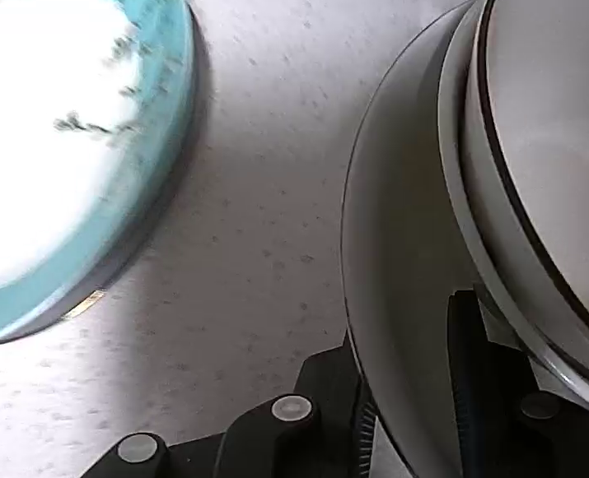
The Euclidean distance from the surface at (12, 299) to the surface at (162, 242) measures 0.065m.
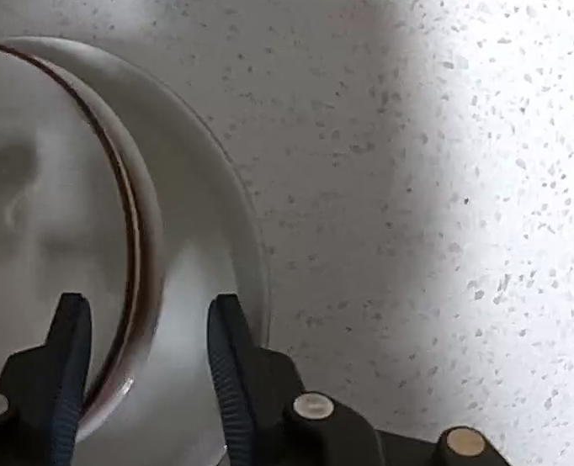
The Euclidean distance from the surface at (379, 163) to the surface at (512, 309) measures 0.076m.
